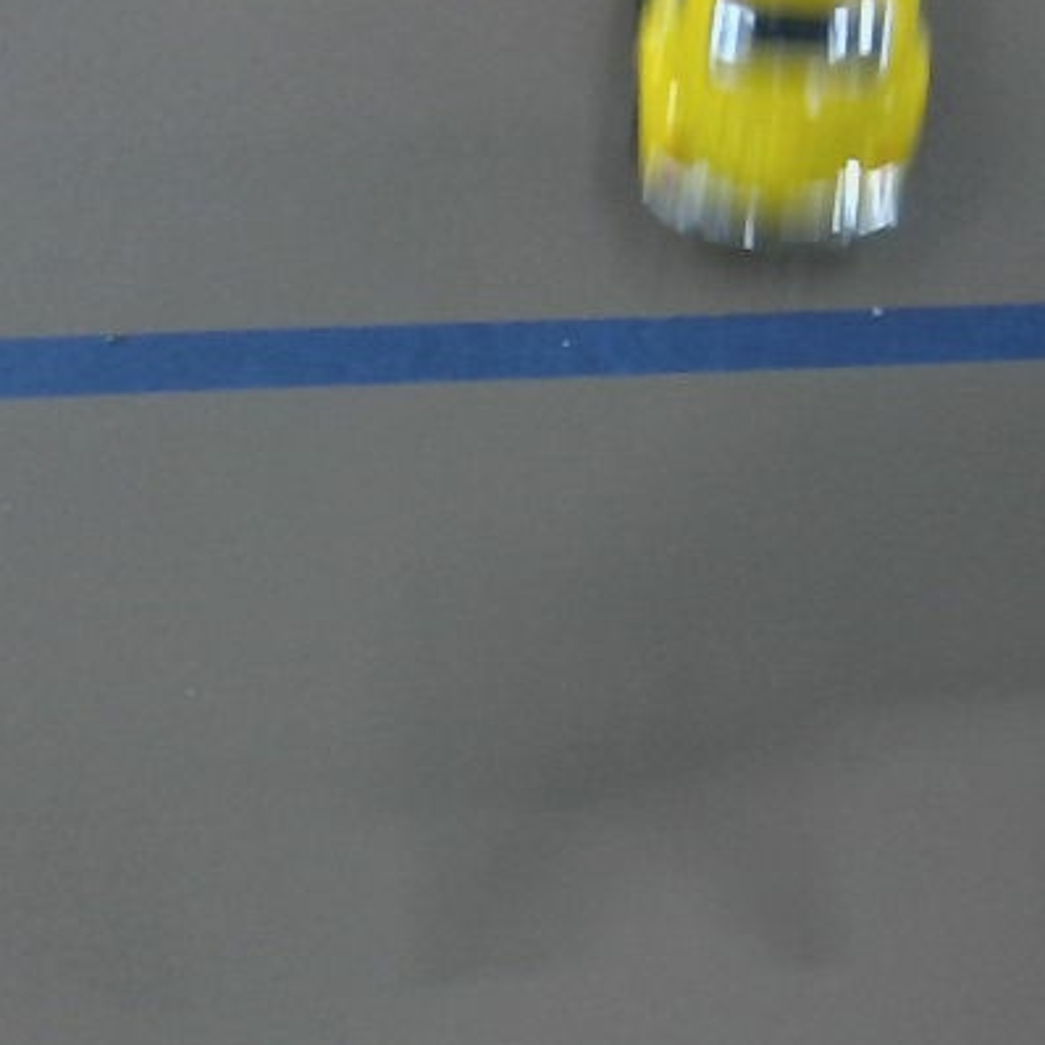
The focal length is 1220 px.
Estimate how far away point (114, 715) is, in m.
0.184
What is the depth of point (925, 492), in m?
0.201
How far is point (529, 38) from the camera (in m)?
0.213
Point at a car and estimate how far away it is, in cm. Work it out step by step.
Pixel: (783, 59)
Opposite edges: (639, 56), (928, 56)
Size in the image = 928 - 639 = 289 px
Physical size ~ 4.5 cm
Depth = focal length * physical size / size in the image = 1220 * 4.5 / 289 = 19.0 cm
